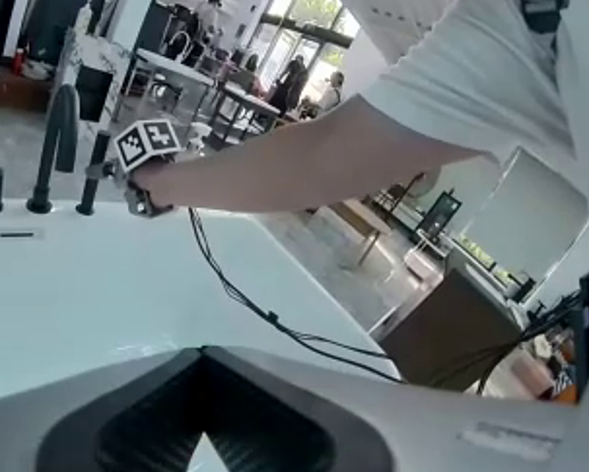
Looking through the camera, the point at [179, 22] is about 2.58 m away.
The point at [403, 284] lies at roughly 3.43 m from the camera.
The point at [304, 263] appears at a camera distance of 2.44 m.
